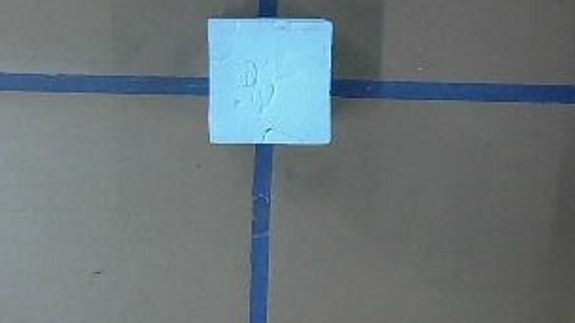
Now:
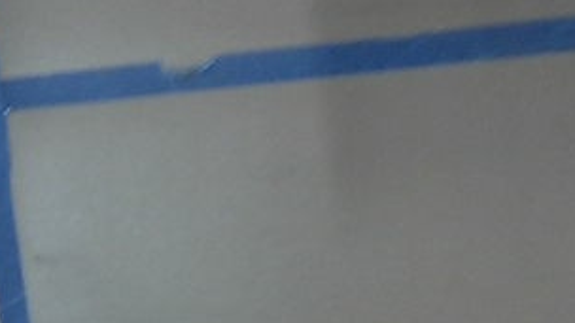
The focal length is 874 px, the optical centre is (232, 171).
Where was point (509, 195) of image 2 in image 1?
[101, 164]
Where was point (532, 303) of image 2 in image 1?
[111, 223]
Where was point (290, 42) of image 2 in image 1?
out of view
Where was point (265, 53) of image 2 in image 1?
out of view
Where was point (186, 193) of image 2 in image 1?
out of view
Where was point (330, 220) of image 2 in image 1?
[6, 166]
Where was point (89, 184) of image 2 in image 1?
out of view
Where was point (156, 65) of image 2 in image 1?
out of view
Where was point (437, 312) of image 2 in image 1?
[61, 223]
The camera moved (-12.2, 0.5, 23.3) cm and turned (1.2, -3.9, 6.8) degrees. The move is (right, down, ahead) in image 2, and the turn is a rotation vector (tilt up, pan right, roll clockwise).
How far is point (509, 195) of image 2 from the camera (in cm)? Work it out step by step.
Same point in image 1: (101, 164)
Lens distortion: small
Corrected for the turn = (101, 164) rotated by (-1.2, 3.9, -6.8) degrees = (162, 194)
Parallax in x = 162 - 509 = -347 px
Pixels from centre = 162 - 232 = -70 px
Depth = (focal length * move right - pixels from centre * move ahead) / parallax = (874 * (-12.2) - (-70) * 23.3) / (-347) = (-10662.8 - (-1631)) / (-347) = -9031.8 / (-347) = 26.0 cm
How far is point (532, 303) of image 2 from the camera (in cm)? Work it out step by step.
Same point in image 1: (111, 223)
Lens distortion: small
Corrected for the turn = (111, 223) rotated by (-1.2, 3.9, -6.8) degrees = (179, 251)
Parallax in x = 179 - 532 = -353 px
Pixels from centre = 179 - 232 = -53 px
Depth = (focal length * move right - pixels from centre * move ahead) / parallax = (874 * (-12.2) - (-53) * 23.3) / (-353) = (-10662.8 - (-1234.9)) / (-353) = -9427.9 / (-353) = 26.7 cm
